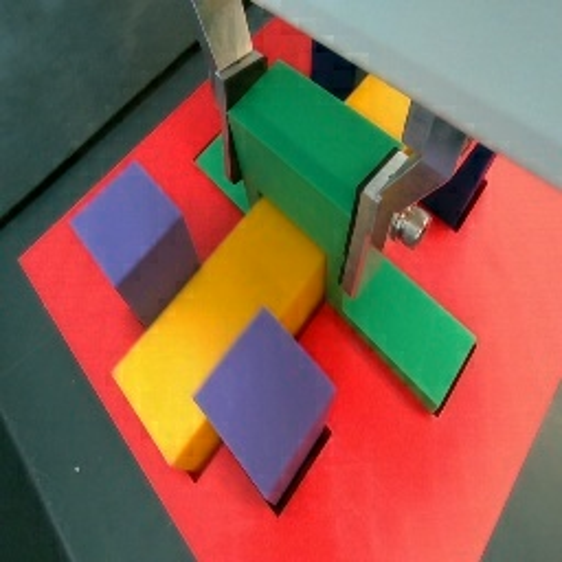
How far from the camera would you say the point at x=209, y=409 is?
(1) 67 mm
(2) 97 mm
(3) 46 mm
2
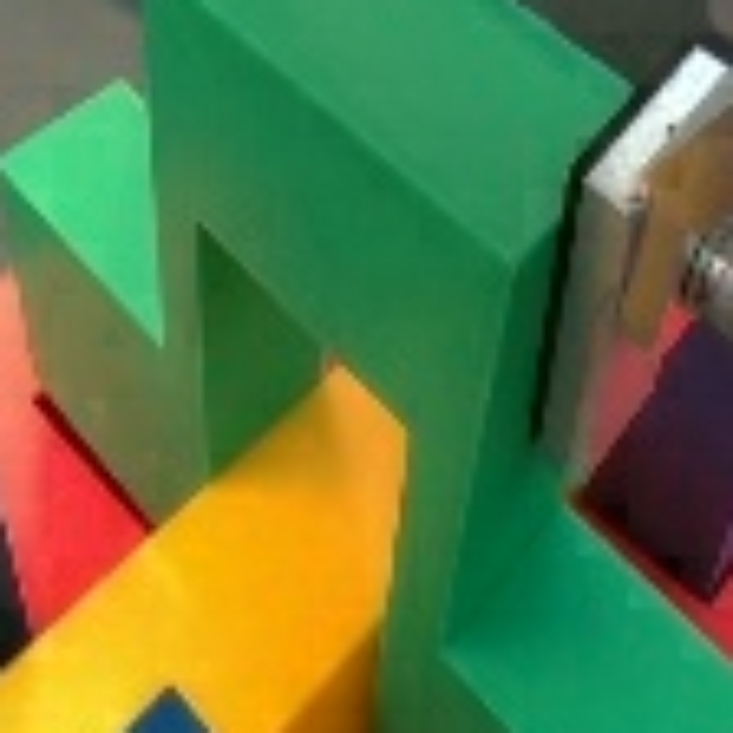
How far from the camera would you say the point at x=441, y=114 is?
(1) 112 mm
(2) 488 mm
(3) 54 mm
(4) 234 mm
1
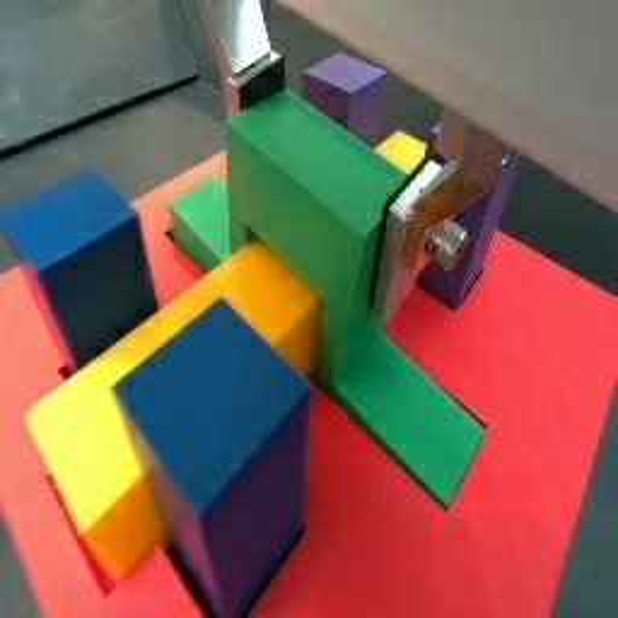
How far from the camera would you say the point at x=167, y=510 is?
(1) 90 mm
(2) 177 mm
1
